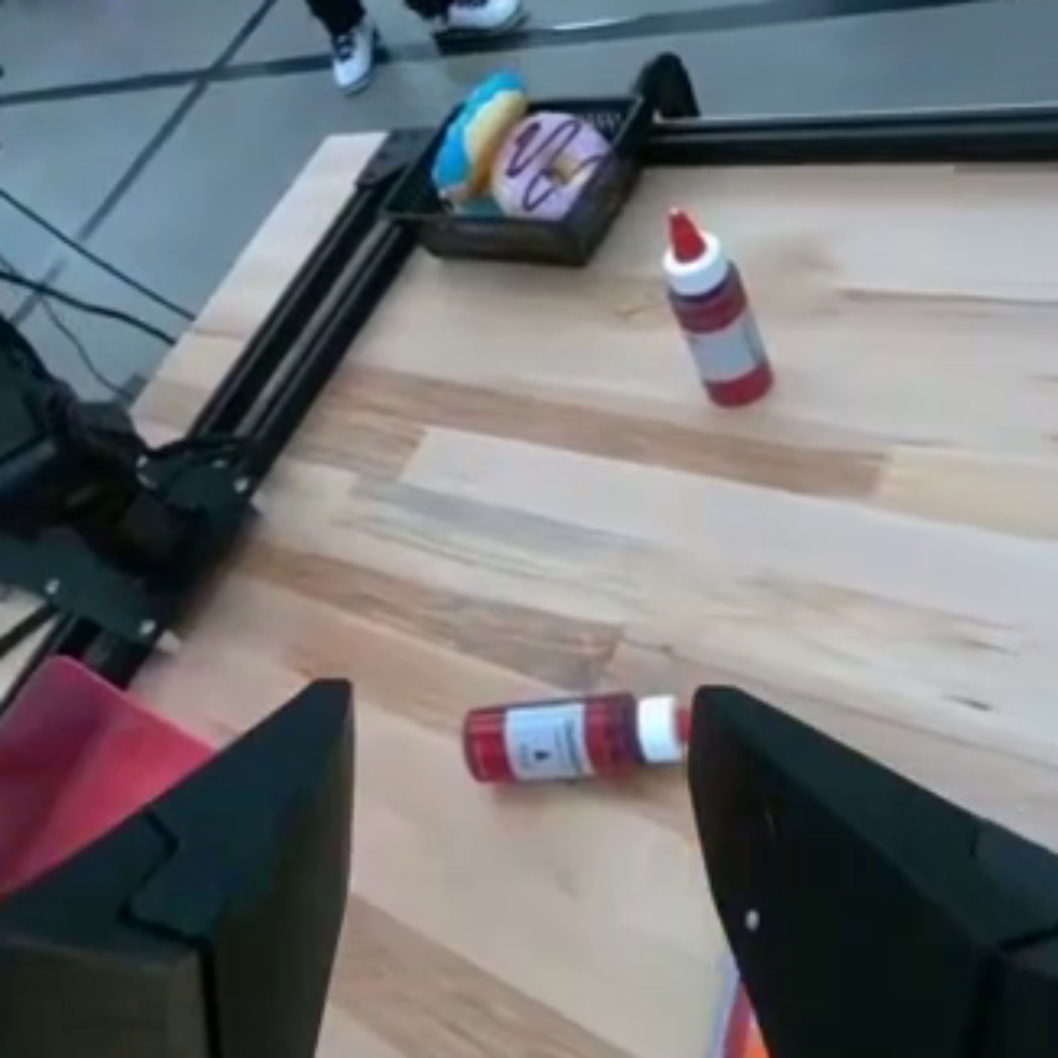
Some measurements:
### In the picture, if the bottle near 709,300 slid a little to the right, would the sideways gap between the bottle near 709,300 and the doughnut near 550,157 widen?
Yes.

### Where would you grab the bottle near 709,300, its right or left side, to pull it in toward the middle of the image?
Left.

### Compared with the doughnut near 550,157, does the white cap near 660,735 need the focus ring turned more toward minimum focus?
Yes.

